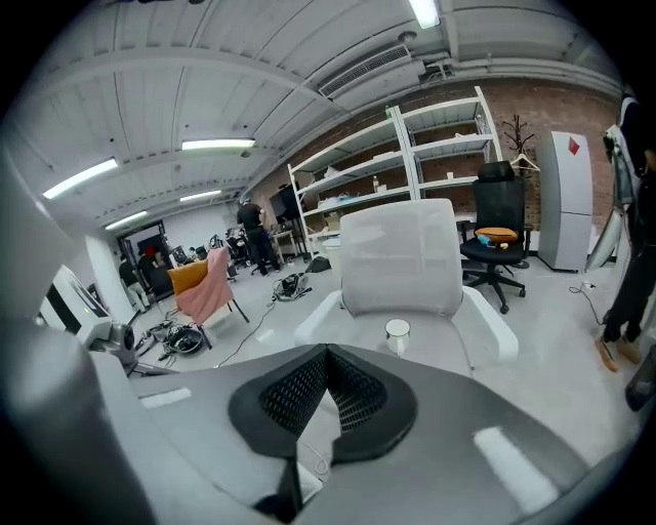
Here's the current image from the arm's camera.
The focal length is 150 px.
(1) The spot at (280,157) or the mug located at (398,333): which one is farther away from the camera?
Solution: The spot at (280,157)
(2) Taking 30 ft as the threshold, is the spot at (188,232) beyond it from the camera?
Solution: No
(3) From this vantage point, how far off is the spot at (215,307)?
Solution: About 4.4 ft
(4) Is it more than 20 ft from the camera to the spot at (192,191)?
Solution: No
(5) Which is nearer to the camera, would you say: the spot at (396,174) or the spot at (250,149)?
Solution: The spot at (396,174)
(6) How much is the distance from the spot at (280,157) to the mug located at (398,333)?
Solution: About 14.4 ft
